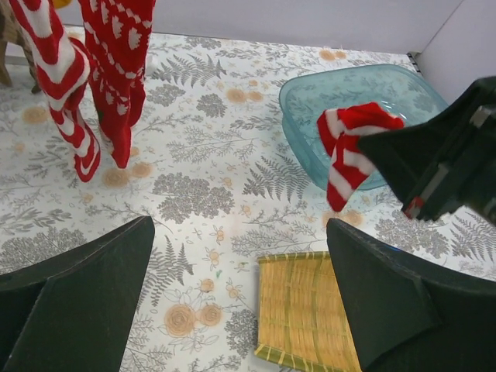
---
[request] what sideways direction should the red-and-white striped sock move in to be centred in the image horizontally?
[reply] Left.
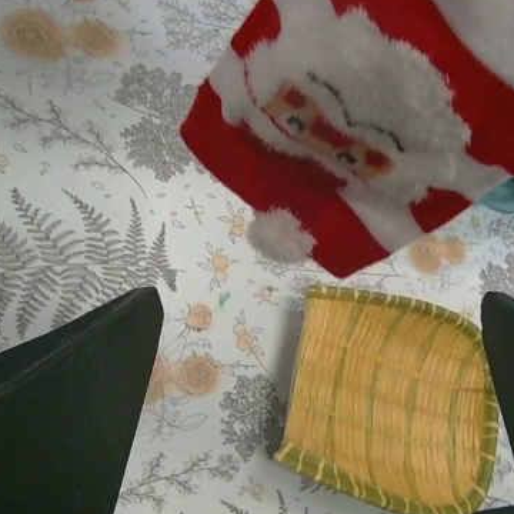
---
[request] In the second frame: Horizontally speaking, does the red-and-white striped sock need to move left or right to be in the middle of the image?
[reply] Left.
